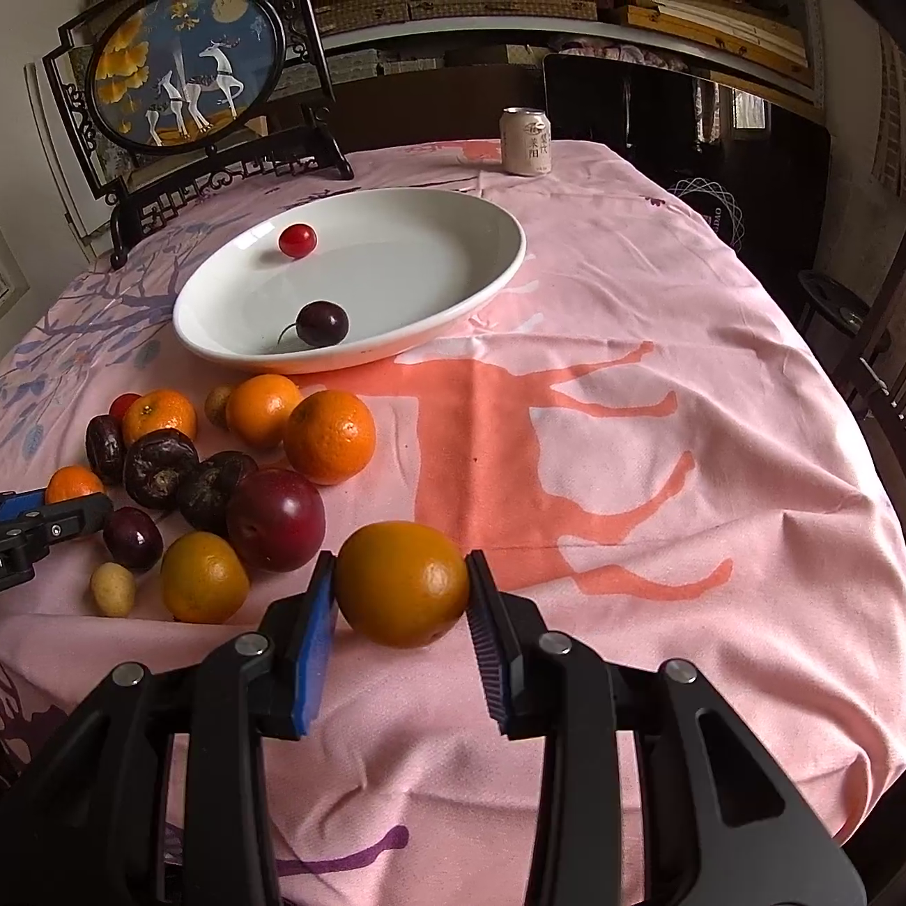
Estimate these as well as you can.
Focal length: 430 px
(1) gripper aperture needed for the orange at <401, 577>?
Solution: ~0.036 metres.
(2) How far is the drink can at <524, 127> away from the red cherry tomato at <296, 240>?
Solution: ~0.330 metres.
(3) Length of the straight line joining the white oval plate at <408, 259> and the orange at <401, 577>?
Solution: ~0.272 metres.
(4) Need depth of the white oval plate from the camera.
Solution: ~0.306 metres.
